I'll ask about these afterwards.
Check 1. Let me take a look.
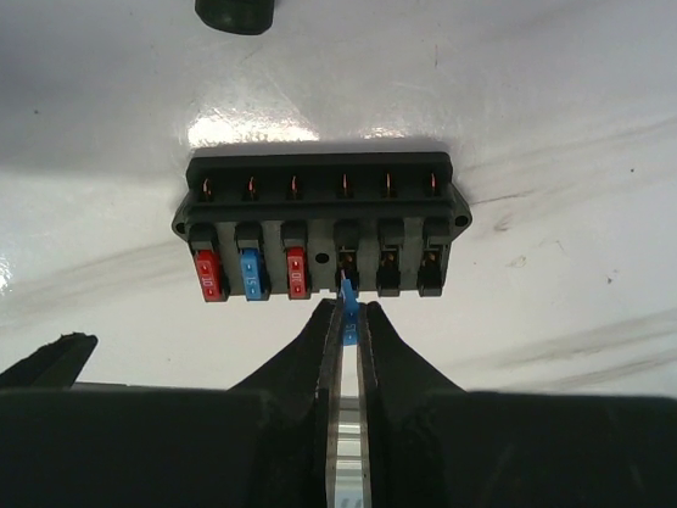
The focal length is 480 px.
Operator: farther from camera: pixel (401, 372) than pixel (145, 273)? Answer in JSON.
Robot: {"result": false}
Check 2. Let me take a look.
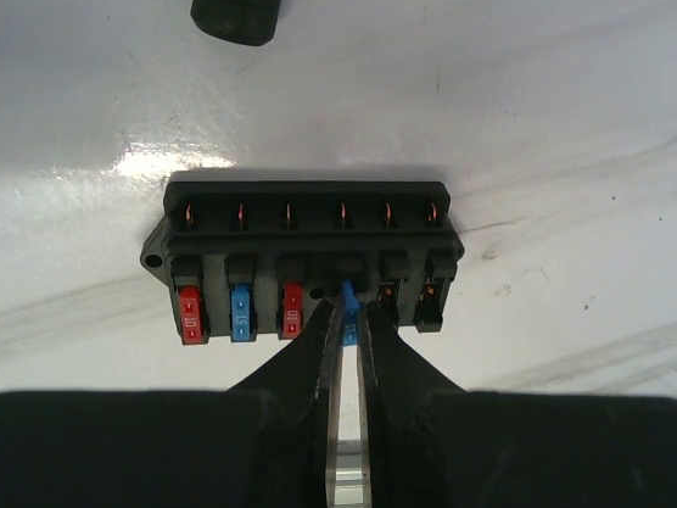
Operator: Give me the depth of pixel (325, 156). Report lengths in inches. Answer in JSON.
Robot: {"result_in": 6.2}
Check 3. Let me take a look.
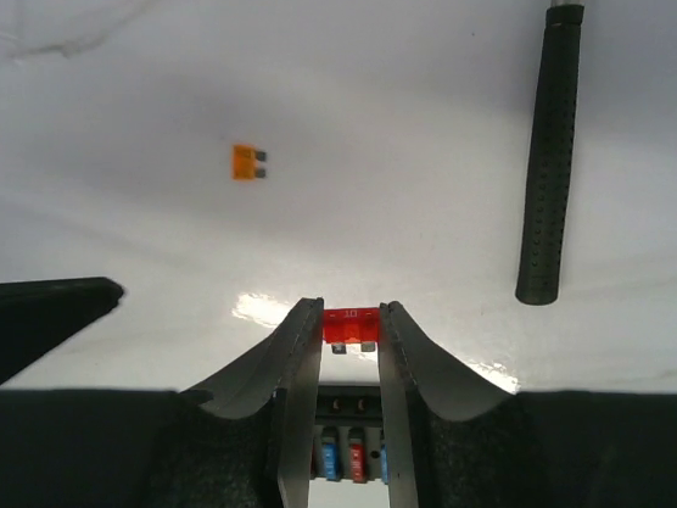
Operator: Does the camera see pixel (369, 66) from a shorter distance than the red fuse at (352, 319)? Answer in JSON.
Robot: {"result": false}
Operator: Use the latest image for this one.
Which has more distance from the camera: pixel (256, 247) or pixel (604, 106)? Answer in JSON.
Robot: {"result": "pixel (256, 247)"}
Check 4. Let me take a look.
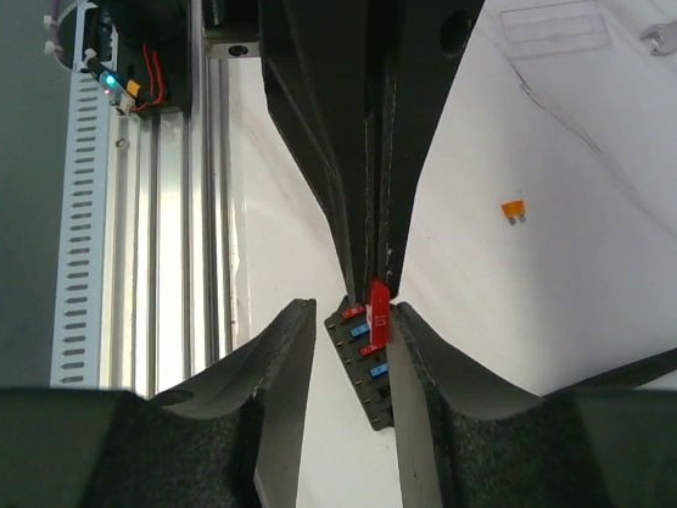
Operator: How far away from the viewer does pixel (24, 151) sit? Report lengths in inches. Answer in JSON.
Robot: {"result_in": 18.4}
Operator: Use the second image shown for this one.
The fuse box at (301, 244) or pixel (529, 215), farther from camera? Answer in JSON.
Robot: {"result": "pixel (529, 215)"}
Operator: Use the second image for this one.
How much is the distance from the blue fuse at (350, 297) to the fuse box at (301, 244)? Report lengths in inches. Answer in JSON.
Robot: {"result_in": 0.9}
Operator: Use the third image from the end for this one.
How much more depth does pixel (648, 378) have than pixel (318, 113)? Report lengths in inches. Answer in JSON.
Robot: {"result_in": 4.6}
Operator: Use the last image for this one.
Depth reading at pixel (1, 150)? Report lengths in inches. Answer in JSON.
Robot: {"result_in": 18.5}
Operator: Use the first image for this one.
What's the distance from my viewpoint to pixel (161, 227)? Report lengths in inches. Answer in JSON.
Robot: {"result_in": 7.7}
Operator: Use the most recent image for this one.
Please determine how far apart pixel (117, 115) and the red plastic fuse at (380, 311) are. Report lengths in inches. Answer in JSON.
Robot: {"result_in": 16.6}
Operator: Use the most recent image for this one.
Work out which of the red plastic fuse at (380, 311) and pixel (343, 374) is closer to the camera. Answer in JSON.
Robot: {"result": "red plastic fuse at (380, 311)"}
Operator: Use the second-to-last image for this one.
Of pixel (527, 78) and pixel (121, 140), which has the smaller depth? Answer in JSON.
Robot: {"result": "pixel (527, 78)"}
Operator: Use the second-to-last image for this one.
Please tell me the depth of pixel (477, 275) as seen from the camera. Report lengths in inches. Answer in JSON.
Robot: {"result_in": 9.8}
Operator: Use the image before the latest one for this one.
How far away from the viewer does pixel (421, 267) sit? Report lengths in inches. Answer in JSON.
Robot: {"result_in": 10.0}
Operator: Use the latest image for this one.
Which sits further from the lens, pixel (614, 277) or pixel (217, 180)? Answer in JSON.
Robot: {"result": "pixel (217, 180)"}
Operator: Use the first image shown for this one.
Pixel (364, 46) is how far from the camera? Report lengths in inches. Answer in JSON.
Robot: {"result_in": 5.9}
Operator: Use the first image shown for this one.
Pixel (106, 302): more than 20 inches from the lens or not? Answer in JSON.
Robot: {"result": false}
